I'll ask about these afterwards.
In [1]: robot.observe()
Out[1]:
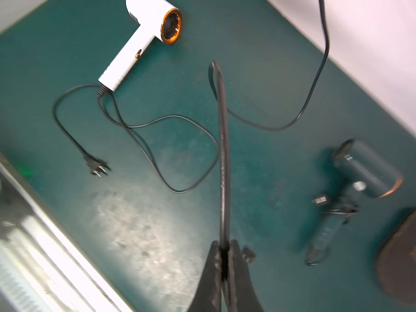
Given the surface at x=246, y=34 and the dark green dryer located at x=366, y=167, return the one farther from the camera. In terms of distance to the camera, between the surface at x=246, y=34 and the dark green dryer located at x=366, y=167 the larger belongs to the surface at x=246, y=34.
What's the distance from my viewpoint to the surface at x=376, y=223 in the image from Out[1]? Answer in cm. The surface at x=376, y=223 in the image from Out[1] has a depth from the camera of 39.2 cm.
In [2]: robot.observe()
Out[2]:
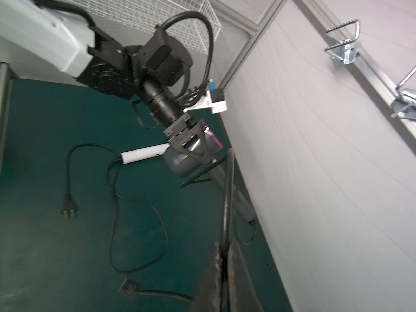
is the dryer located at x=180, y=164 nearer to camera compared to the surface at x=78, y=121 yep
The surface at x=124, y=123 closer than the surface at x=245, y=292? nope
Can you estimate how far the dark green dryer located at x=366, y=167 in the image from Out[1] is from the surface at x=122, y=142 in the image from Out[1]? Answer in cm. A string stretched from the surface at x=122, y=142 in the image from Out[1] to the dark green dryer located at x=366, y=167 in the image from Out[1] would measure 54.1 cm.
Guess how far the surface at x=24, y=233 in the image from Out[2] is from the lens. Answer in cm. The camera sees the surface at x=24, y=233 in the image from Out[2] at a depth of 42.2 cm.
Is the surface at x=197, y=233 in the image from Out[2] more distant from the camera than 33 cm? yep
